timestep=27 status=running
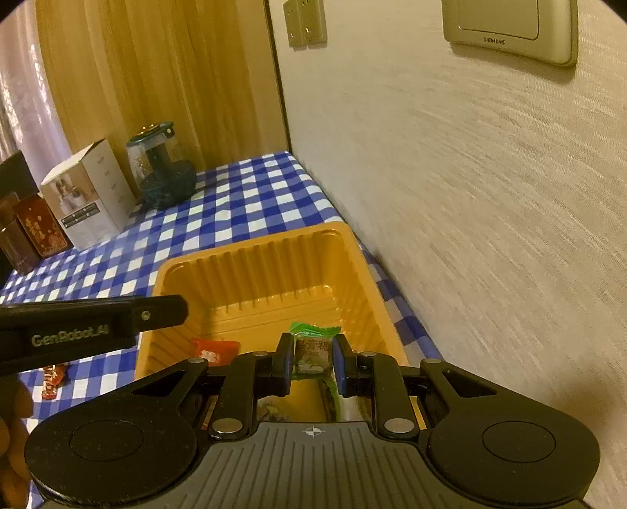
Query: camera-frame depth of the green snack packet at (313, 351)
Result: The green snack packet at (313, 351) lies at roughly 133 millimetres from the camera.
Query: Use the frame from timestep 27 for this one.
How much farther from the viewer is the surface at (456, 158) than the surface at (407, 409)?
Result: Behind the surface at (407, 409), at a greater camera distance, sits the surface at (456, 158), by 99 millimetres.
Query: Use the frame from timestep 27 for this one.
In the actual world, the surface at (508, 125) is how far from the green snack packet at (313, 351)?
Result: The 3D distance between the surface at (508, 125) and the green snack packet at (313, 351) comes to 150 millimetres.
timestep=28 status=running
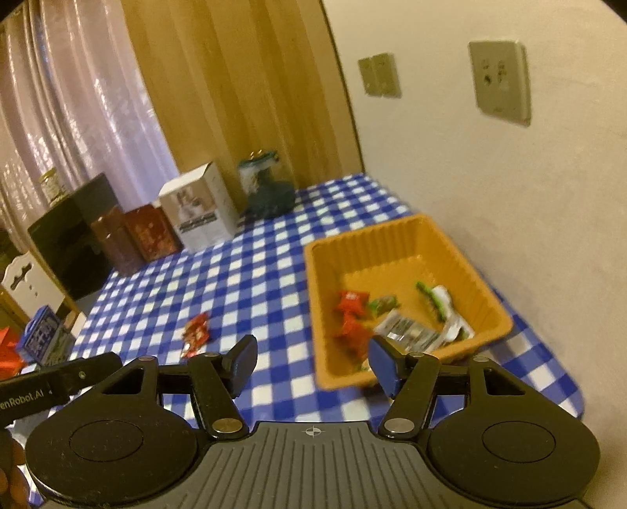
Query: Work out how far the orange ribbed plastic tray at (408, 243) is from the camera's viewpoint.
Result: In camera coordinates, the orange ribbed plastic tray at (408, 243) has a depth of 465 millimetres.
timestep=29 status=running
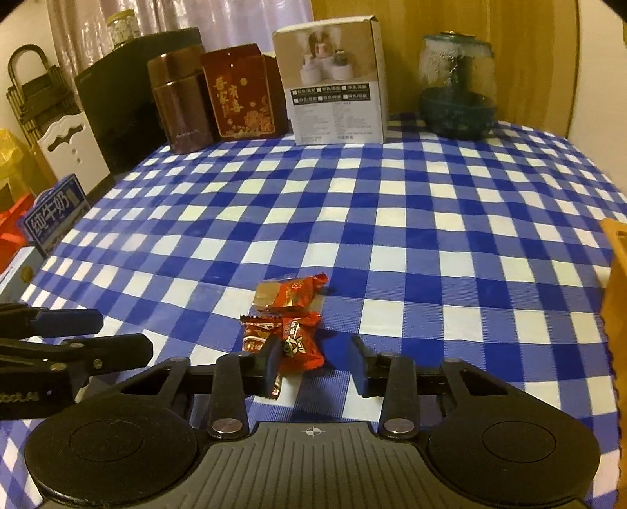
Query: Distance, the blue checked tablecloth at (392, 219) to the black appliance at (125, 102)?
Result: The estimated distance from the black appliance at (125, 102) to the blue checked tablecloth at (392, 219) is 765 millimetres.
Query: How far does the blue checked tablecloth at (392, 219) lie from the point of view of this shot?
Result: The blue checked tablecloth at (392, 219) has a depth from the camera of 252 millimetres.
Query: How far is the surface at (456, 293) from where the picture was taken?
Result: The camera is separated from the surface at (456, 293) by 187 millimetres.
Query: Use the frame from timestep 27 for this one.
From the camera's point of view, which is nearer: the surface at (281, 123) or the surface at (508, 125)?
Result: Between the surface at (281, 123) and the surface at (508, 125), the one that comes first in depth is the surface at (508, 125).
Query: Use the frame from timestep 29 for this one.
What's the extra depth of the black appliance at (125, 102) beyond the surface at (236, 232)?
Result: The range offset of the black appliance at (125, 102) beyond the surface at (236, 232) is 293 millimetres.
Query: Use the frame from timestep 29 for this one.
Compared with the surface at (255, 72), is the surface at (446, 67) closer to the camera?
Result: yep
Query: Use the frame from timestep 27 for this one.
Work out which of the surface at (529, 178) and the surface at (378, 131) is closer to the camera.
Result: Weighing the surface at (529, 178) against the surface at (378, 131) for camera distance, the nearer is the surface at (529, 178).
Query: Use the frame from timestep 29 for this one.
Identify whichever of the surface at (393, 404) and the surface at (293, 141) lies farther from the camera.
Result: Given the surface at (393, 404) and the surface at (293, 141), the farther one from the lens is the surface at (293, 141).
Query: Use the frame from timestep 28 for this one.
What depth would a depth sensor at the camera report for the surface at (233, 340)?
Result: The surface at (233, 340) is at a depth of 438 millimetres.
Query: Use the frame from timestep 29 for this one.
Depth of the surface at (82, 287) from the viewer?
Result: As far as I can tell, the surface at (82, 287) is 245 millimetres from the camera.
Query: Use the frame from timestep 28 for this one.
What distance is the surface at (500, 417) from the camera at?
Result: From the lens, the surface at (500, 417) is about 53 millimetres away.
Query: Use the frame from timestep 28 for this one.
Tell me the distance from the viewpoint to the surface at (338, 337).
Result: Relative to the camera, the surface at (338, 337) sits at a depth of 338 millimetres.
